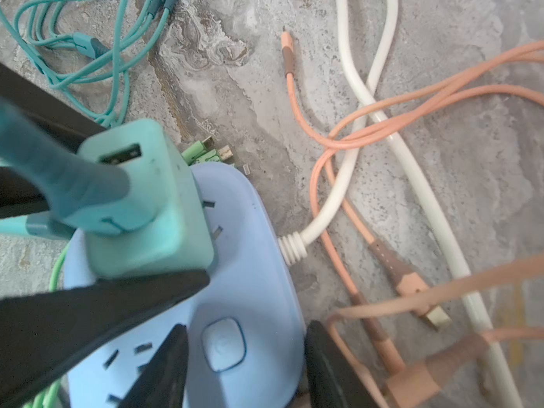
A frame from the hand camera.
Robot, how far forward along the gripper's axis is the blue socket located at [255, 242] from your fingertips? A rough figure will do. Tell me briefly.
Around 23 mm forward.
In the gripper's own frame, what's the up/down move from the current aim to the teal plug located at [154, 242]? A rough figure will do. Tell me briefly.
46 mm up in the tool frame.
Left of the end effector or right of it, where's the teal plug located at [154, 242]? Tell me briefly.
Going by the photo, left.
In the left-right direction, how far is the blue socket located at [255, 242] from the fingers? A rough figure will do. Tell me briefly.
5 mm right, roughly.
